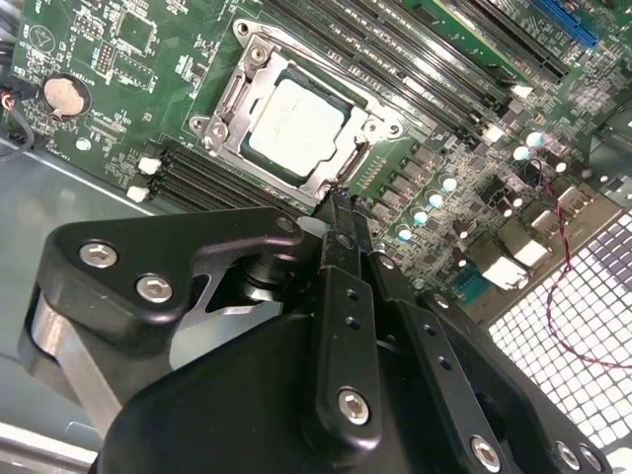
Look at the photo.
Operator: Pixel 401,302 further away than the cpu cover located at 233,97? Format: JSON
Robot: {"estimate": false}
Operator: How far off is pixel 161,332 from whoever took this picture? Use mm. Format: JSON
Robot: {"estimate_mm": 67}
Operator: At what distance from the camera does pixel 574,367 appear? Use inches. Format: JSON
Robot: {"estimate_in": 7.3}
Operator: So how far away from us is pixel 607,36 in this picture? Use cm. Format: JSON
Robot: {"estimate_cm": 18.5}
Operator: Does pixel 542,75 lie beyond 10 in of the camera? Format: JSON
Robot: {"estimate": false}
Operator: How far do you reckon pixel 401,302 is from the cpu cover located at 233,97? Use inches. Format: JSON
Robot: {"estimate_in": 5.9}
